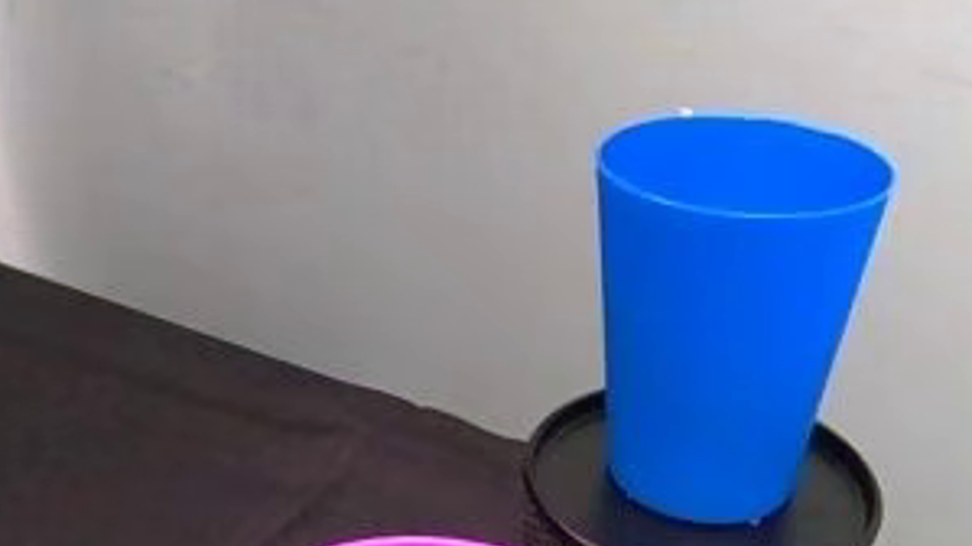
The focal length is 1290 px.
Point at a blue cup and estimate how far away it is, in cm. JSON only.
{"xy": [736, 219], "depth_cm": 25.3}
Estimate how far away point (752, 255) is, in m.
0.26
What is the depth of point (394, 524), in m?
0.46
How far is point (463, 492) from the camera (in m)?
0.47
